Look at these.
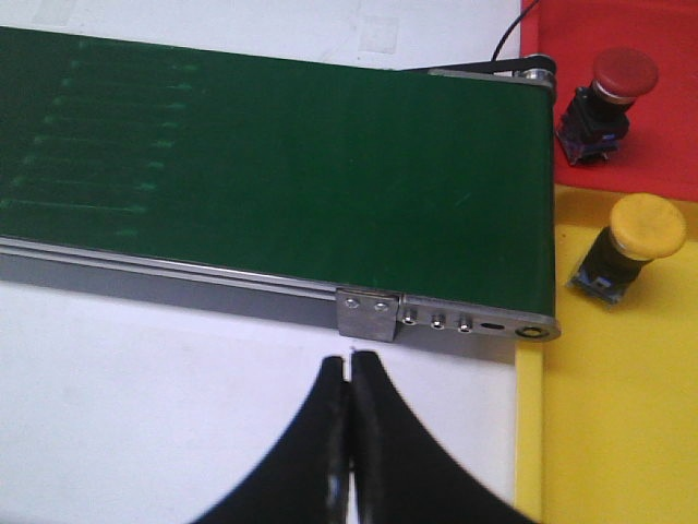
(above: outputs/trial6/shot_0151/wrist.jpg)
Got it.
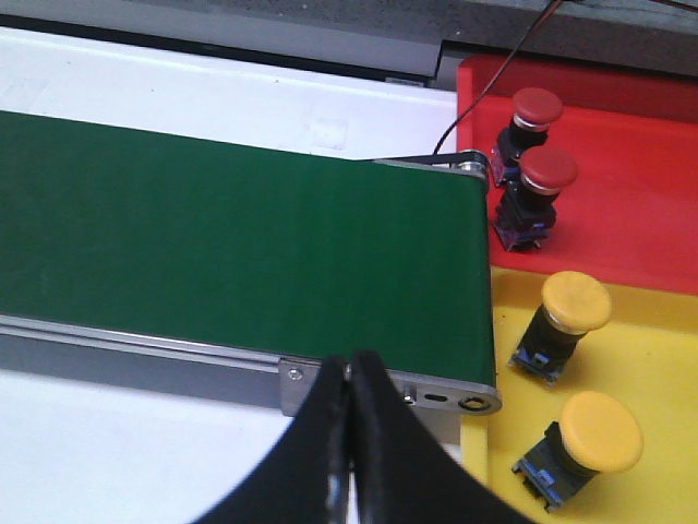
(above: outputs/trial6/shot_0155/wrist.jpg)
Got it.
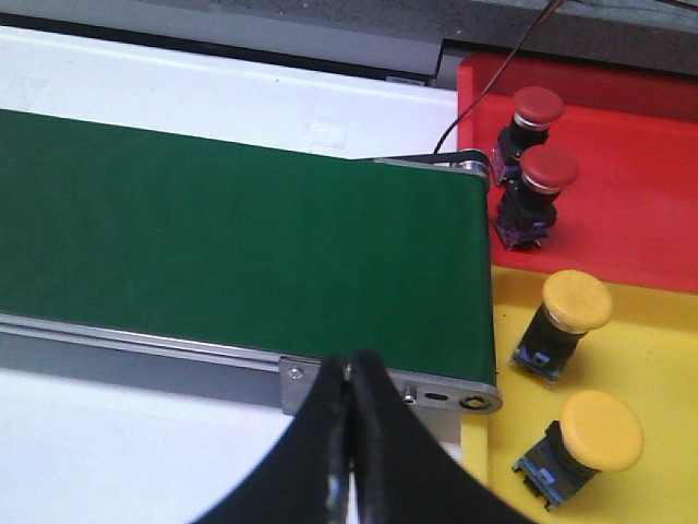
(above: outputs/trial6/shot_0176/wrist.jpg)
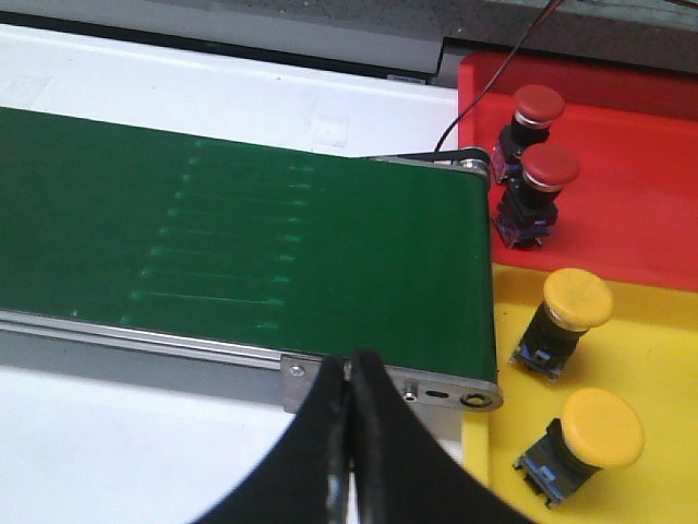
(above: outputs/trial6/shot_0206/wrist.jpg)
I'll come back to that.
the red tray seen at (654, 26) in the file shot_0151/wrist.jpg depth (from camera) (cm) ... 45.2
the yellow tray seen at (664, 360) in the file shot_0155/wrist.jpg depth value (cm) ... 35.6
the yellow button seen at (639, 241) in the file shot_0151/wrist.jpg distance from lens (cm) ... 27.7
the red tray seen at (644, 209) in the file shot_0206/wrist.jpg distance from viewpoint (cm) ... 44.2
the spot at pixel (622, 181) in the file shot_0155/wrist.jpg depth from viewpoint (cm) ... 46.1
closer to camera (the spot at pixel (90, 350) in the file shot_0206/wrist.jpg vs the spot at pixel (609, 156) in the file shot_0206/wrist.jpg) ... spot at pixel (90, 350) in the file shot_0206/wrist.jpg
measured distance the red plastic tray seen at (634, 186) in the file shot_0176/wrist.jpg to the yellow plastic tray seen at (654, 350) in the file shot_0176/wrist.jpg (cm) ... 15.9
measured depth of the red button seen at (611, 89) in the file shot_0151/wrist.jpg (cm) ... 32.6
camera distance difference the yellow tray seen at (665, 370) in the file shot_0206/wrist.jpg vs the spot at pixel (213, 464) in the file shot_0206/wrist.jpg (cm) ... 4.8
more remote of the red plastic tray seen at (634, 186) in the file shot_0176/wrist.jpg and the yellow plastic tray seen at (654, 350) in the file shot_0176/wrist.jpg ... red plastic tray
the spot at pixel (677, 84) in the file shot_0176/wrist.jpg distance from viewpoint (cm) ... 48.8
